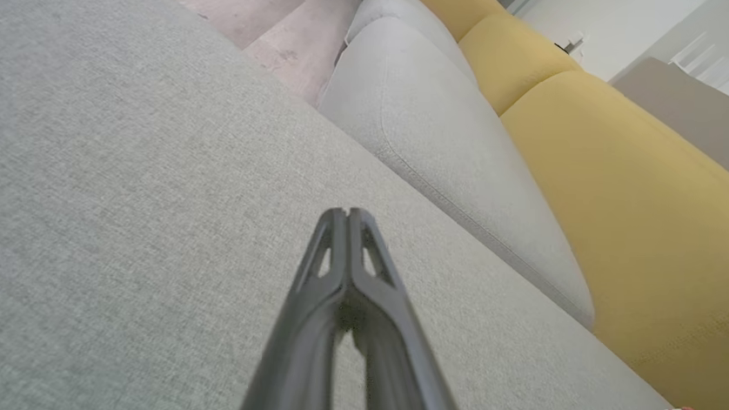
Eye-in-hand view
The distance from the camera to point x=671, y=325 is 72.8 centimetres.
Between point x=288, y=269 and point x=593, y=290, the distance is 82.5 centimetres.
Of point x=177, y=268 and point x=288, y=269, the shallower in depth is point x=177, y=268.
From where the picture was taken, point x=593, y=290 is about 86.6 centimetres away.
Point x=667, y=65 has a depth from the camera of 157.9 centimetres.
